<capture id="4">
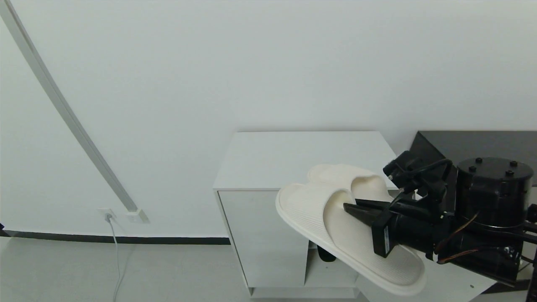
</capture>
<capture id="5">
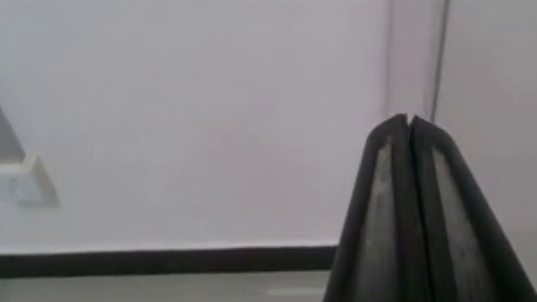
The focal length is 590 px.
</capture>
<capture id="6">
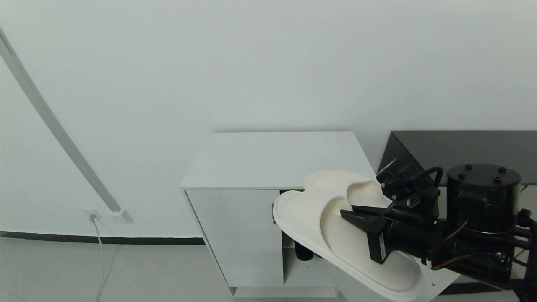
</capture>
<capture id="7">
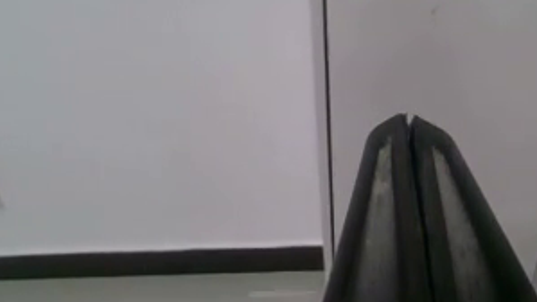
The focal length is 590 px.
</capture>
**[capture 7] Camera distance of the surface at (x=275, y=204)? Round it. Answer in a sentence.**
Along the camera's viewing axis, the surface at (x=275, y=204) is 0.90 m out.

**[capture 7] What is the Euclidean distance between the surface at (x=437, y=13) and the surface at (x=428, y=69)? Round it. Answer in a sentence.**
Going straight from the surface at (x=437, y=13) to the surface at (x=428, y=69) covers 0.05 m.

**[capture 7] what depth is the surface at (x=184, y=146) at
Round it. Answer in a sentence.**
The distance from the camera to the surface at (x=184, y=146) is 0.83 m.

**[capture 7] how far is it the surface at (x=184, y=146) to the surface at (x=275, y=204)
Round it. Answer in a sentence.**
The surface at (x=275, y=204) lies at a distance from the surface at (x=184, y=146) of about 0.17 m.

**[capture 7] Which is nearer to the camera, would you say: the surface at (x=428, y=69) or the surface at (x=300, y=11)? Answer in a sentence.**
Looking at the surface at (x=428, y=69) and the surface at (x=300, y=11), what sits nearer the lens is the surface at (x=428, y=69).

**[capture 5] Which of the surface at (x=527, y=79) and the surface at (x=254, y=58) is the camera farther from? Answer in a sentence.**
Comparing how far the surface at (x=527, y=79) and the surface at (x=254, y=58) are from the camera, the farther is the surface at (x=254, y=58).

